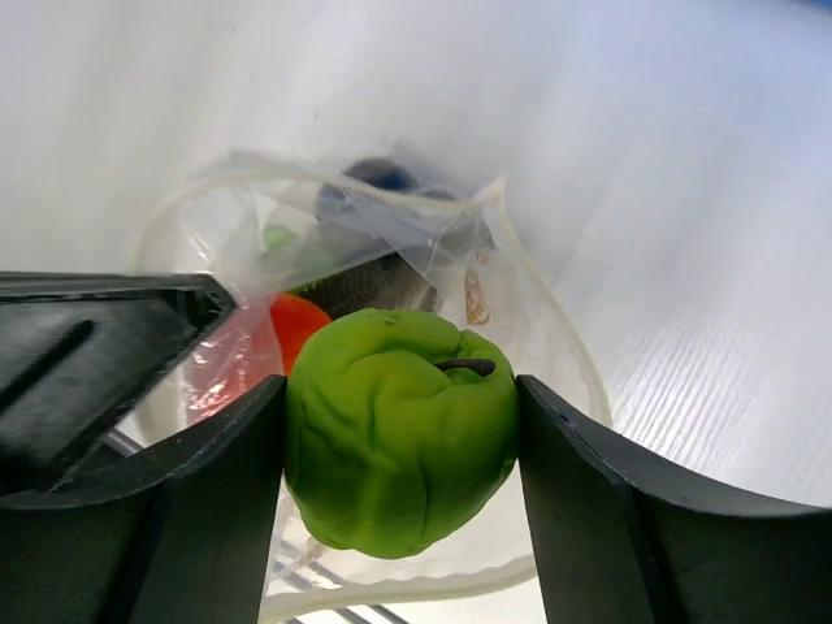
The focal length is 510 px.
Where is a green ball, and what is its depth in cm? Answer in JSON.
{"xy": [390, 468], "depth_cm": 11.3}
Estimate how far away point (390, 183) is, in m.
0.31
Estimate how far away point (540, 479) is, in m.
0.12
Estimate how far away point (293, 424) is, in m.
0.13
